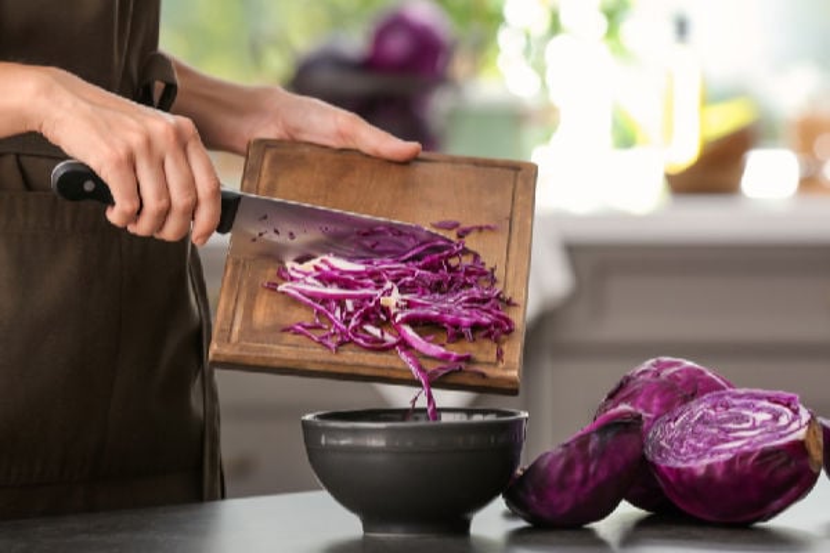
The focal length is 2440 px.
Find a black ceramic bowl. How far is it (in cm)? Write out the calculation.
Pixel: (415, 463)
Edges: (313, 466), (518, 463)
Apparent span = √((518 − 313)² + (466 − 463)²) = 205 px
Actual span ≈ 13.8 cm
Depth = focal length × actual span / apparent span = 2440 × 13.8 / 205 = 164.3 cm
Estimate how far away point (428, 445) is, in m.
1.638
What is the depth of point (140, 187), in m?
1.810
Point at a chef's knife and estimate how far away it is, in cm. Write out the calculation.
Pixel: (275, 223)
Edges: (51, 181), (447, 239)
Apparent span = √((447 − 51)² + (239 − 181)²) = 400 px
Actual span ≈ 31.1 cm
Depth = focal length × actual span / apparent span = 2440 × 31.1 / 400 = 189.7 cm
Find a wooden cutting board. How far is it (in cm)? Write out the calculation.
Pixel: (388, 201)
Edges: (219, 300), (531, 214)
Apparent span = √((531 − 219)² + (300 − 214)²) = 324 px
Actual span ≈ 26.3 cm
Depth = focal length × actual span / apparent span = 2440 × 26.3 / 324 = 198.1 cm
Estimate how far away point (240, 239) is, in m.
1.883
